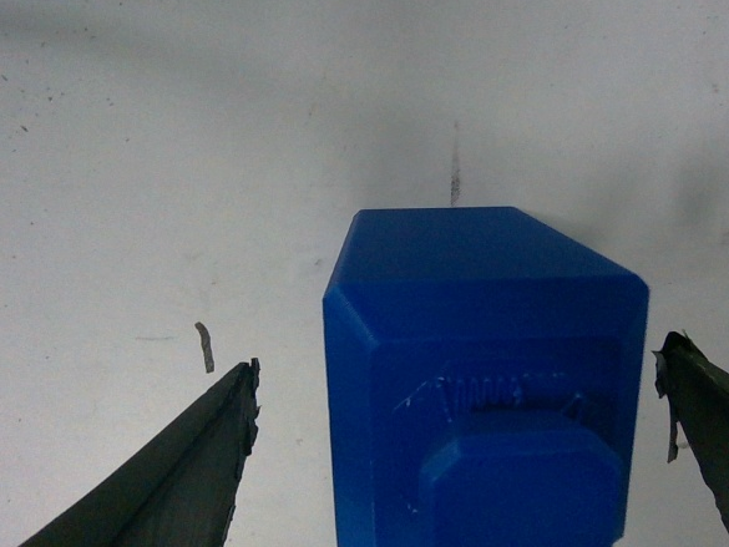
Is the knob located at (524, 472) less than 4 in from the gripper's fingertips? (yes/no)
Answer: Yes
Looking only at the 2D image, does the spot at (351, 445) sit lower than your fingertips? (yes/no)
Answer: Yes
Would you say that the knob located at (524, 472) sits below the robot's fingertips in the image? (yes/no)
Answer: Yes
